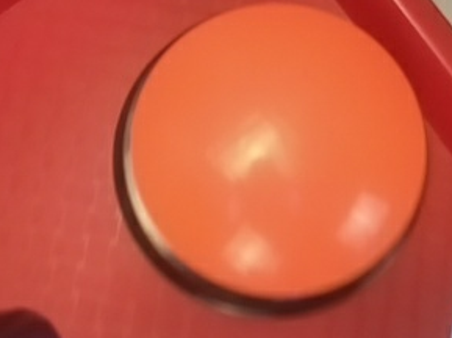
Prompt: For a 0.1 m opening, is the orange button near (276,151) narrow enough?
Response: Yes.

